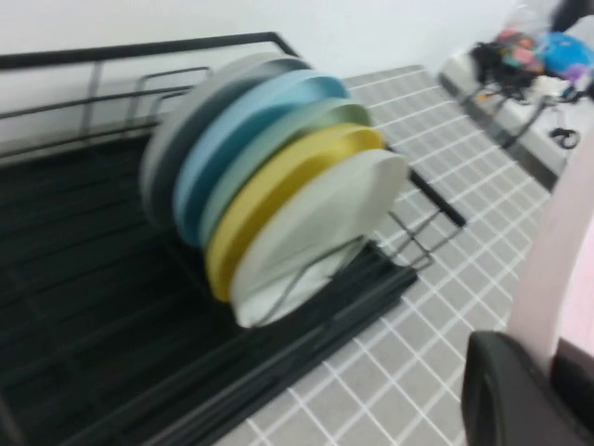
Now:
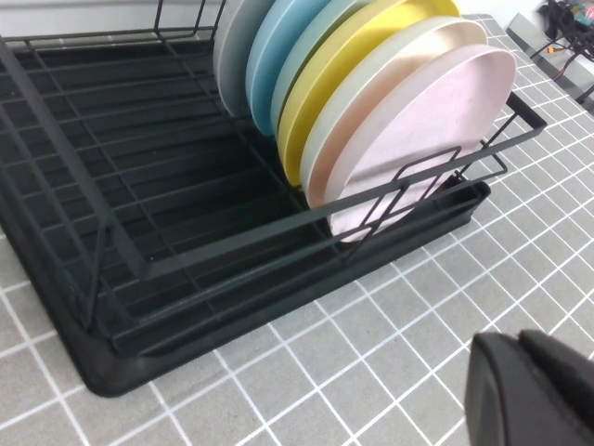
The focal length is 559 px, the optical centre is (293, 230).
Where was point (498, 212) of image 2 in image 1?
[429, 289]
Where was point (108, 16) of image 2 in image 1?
[30, 125]
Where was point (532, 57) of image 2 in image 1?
[463, 103]
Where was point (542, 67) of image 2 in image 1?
[473, 114]
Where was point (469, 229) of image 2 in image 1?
[400, 311]
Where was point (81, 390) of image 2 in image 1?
out of view
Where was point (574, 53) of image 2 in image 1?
[503, 97]
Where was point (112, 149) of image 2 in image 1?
[36, 280]
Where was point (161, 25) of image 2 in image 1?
[87, 126]
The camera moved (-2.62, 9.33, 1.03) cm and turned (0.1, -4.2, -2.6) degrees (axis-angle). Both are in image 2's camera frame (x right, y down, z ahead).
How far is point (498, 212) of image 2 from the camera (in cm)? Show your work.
Match in image 1: (429, 289)
Lens distortion: small
Without the rotation = (429, 289) rotated by (-0.1, 4.2, 2.6) degrees = (470, 298)
Parallax in y = 298 - 212 = 86 px
Pixels from centre = 298 - 230 = 68 px
Depth = (focal length · move down - pixels from centre · move ahead) / parallax = (559 · 9.33 - 68 · 1.03) / 86 = (5215.47 - 70.04) / 86 = 5145.43 / 86 = 59.8 cm
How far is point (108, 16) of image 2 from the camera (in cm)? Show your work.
Match in image 1: (30, 125)
Lens distortion: small
Without the rotation = (30, 125) rotated by (-0.1, 4.2, 2.6) degrees = (83, 119)
Parallax in y = 119 - 16 = 103 px
Pixels from centre = 119 - 230 = -111 px
Depth = (focal length · move down - pixels from centre · move ahead) / parallax = (559 · 9.33 - (-111) · 1.03) / 103 = (5215.47 - (-114.33)) / 103 = 5329.8 / 103 = 51.7 cm
